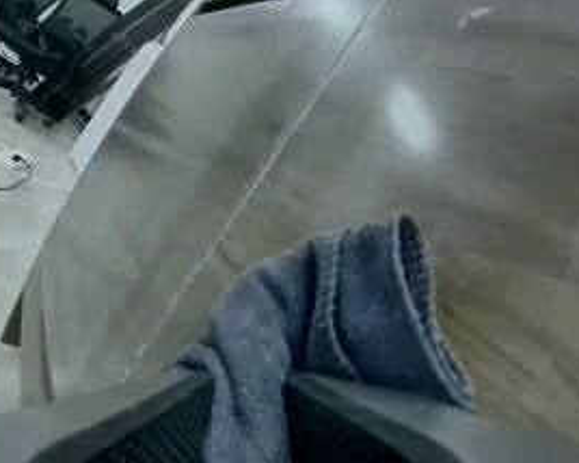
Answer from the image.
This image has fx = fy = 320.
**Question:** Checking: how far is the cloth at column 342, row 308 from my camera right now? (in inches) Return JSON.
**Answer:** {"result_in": 4.3}

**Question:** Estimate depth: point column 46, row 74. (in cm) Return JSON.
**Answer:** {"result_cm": 162.3}

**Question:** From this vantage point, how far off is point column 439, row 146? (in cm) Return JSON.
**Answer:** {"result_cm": 12.3}

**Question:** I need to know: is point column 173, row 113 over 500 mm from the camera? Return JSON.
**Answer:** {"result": false}

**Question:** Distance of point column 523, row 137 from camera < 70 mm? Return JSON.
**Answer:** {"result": false}

